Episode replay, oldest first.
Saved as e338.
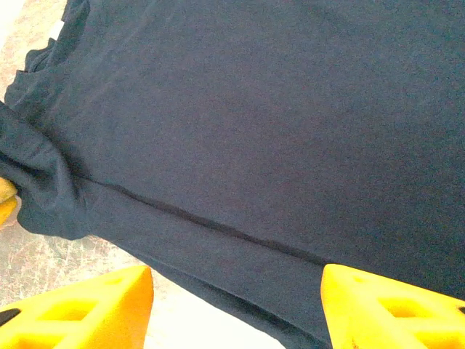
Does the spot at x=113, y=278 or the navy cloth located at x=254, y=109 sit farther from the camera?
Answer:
the navy cloth located at x=254, y=109
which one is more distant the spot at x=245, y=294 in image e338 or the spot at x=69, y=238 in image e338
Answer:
the spot at x=69, y=238 in image e338
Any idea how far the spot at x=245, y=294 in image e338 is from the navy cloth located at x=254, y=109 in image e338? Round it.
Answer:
13 cm
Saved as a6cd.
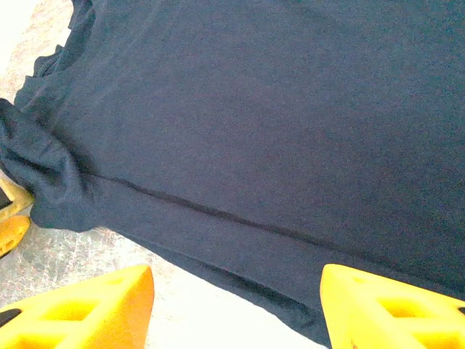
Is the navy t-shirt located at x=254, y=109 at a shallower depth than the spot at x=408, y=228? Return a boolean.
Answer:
false
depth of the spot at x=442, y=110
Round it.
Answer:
17 cm
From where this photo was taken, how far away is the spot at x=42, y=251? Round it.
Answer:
29 cm
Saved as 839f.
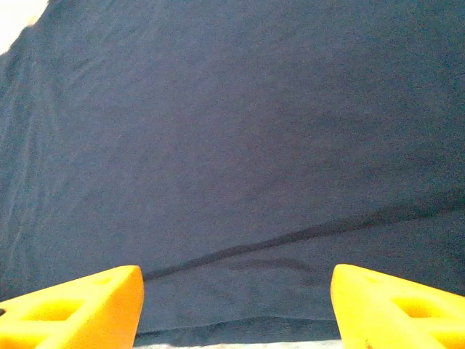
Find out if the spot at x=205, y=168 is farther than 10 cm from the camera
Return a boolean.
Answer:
true
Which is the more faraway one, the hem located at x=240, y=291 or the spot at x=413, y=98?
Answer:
the hem located at x=240, y=291
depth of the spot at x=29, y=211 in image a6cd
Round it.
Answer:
32 cm
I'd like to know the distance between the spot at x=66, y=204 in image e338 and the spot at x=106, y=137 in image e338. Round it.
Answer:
7 cm
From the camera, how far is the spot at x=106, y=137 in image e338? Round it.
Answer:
28 cm
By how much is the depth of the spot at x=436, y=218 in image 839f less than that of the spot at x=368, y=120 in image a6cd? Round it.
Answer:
5 cm
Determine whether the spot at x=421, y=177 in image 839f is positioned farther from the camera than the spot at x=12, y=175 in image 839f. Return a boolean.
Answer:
false
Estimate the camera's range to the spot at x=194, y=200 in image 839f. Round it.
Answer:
22 cm
